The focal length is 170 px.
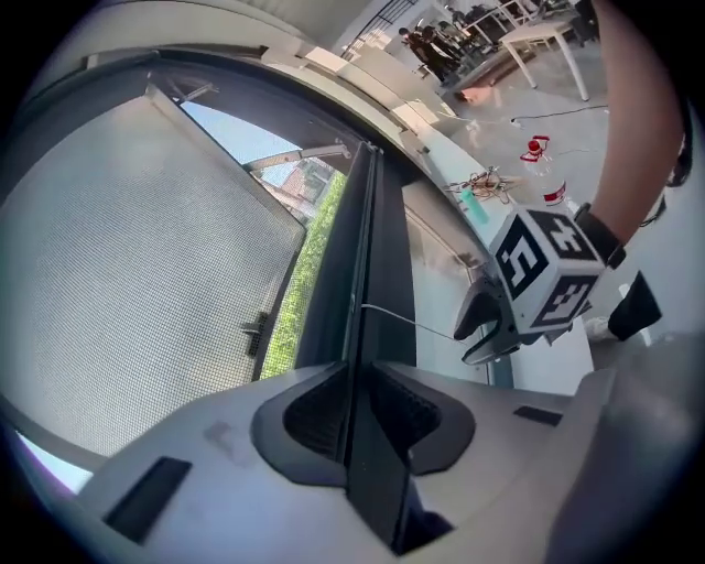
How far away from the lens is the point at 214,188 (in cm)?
34.4

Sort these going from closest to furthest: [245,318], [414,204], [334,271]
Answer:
1. [334,271]
2. [245,318]
3. [414,204]

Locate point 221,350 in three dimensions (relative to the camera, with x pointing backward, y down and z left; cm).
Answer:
(-30.8, 16.3, 30.9)

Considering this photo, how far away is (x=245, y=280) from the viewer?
397mm

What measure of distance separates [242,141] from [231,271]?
378 mm

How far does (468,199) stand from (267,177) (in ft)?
2.928

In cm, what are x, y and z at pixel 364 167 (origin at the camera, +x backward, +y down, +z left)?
(-22.8, -17.4, -1.3)

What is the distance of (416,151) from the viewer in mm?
1556

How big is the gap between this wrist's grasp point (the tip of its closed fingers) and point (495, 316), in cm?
19.7

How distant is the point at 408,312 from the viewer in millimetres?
159

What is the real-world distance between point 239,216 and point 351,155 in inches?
13.88

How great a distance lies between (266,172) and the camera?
1.342ft

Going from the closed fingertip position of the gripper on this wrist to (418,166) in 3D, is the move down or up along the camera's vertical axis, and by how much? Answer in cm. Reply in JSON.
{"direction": "up", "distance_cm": 36.1}

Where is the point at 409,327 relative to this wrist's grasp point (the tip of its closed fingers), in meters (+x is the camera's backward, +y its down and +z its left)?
(-0.045, -0.008, -0.044)

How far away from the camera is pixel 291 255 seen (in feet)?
1.752

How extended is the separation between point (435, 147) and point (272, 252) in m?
2.058

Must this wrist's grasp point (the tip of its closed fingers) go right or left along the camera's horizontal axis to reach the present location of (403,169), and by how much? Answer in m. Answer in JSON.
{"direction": "right", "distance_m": 0.122}

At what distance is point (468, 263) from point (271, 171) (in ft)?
2.760

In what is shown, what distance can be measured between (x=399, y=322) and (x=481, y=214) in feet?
3.106

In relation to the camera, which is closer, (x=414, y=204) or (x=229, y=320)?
(x=229, y=320)

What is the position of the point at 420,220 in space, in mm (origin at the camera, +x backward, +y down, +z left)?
(-543, -210, -226)

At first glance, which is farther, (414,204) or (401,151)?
(414,204)

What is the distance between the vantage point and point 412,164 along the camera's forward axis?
380 millimetres

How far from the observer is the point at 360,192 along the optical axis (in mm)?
189

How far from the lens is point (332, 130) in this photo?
30.9 cm

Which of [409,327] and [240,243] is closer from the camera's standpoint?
[409,327]

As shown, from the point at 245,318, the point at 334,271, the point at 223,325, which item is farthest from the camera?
the point at 245,318
